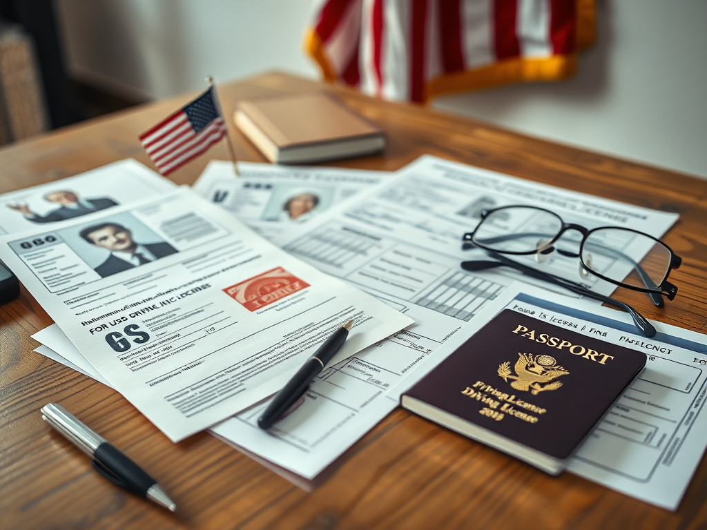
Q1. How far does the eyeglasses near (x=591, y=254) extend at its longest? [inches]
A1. 5.7 in

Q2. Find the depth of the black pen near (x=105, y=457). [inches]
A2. 20.6 in

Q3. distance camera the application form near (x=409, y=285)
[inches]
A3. 25.6 in

